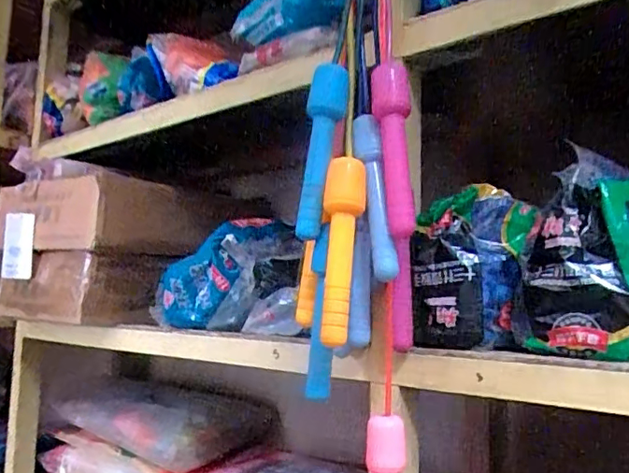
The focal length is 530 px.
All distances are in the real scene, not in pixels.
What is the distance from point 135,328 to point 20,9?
0.682 metres

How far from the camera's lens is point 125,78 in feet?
2.647

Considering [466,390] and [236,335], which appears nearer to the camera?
[466,390]

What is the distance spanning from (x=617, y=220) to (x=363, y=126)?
0.679 ft

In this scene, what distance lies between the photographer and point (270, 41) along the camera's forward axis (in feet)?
2.000

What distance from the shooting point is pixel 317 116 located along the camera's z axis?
43.2 cm

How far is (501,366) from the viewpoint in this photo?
15.82 inches

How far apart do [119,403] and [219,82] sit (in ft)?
1.781

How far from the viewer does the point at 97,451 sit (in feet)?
2.888

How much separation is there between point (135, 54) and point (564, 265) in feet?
2.464

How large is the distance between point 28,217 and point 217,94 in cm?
34.2

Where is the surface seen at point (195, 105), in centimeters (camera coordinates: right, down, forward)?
(-16.3, -18.1, 74.7)

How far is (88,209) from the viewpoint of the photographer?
71.4 cm

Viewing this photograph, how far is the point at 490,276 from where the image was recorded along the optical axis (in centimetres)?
43.8

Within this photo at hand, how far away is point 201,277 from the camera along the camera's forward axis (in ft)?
2.083

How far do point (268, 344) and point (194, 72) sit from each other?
0.397m

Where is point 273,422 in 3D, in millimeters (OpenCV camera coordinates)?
(-64, 293, 838)

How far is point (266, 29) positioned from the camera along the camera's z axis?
612mm

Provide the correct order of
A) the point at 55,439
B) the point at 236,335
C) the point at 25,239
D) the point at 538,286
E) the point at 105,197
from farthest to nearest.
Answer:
1. the point at 55,439
2. the point at 25,239
3. the point at 105,197
4. the point at 236,335
5. the point at 538,286

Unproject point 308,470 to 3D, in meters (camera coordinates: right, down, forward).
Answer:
(-0.007, 0.319, 0.720)

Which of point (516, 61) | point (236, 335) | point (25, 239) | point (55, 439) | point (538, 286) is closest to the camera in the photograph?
point (538, 286)

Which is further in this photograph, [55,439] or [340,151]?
[55,439]

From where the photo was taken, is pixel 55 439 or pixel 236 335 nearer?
pixel 236 335
